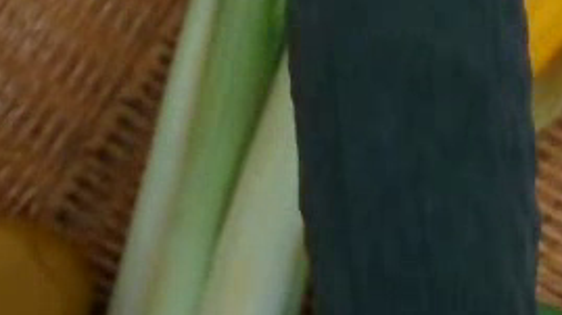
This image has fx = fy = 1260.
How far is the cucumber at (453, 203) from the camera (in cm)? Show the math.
Real size ≈ 3.3 cm
Opposite edges: (303, 213), (535, 199)
Size in the image = sqrt((535 - 303)^2 + (213 - 199)^2) = 232 px
Distance from the camera = focal length * real size / size in the image = 1260 * 3.3 / 232 = 17.9 cm
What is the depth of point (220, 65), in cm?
33.9
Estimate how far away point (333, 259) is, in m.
0.181
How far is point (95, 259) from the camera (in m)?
0.374
